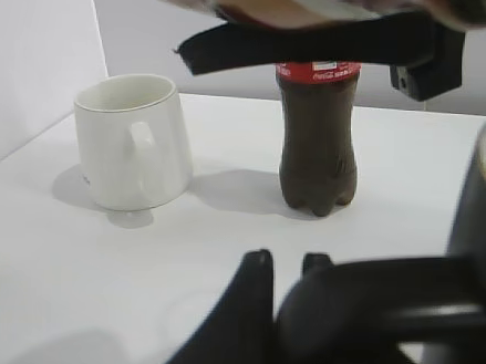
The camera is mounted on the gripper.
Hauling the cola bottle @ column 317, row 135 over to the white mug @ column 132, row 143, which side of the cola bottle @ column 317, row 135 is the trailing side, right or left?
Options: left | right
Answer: right
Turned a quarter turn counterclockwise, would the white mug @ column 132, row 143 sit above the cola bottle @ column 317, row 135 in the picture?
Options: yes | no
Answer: no
